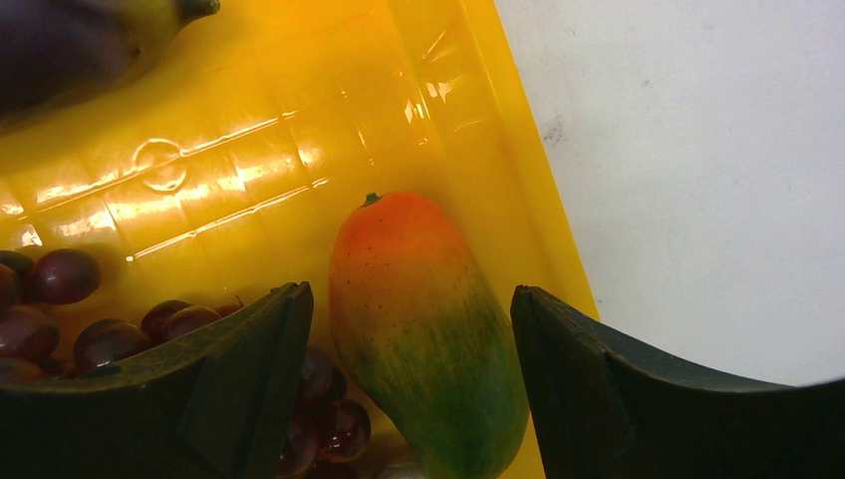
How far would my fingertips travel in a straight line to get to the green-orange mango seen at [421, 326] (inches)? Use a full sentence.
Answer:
The gap between the jaw tips and the green-orange mango seen at [421, 326] is about 0.5 inches.
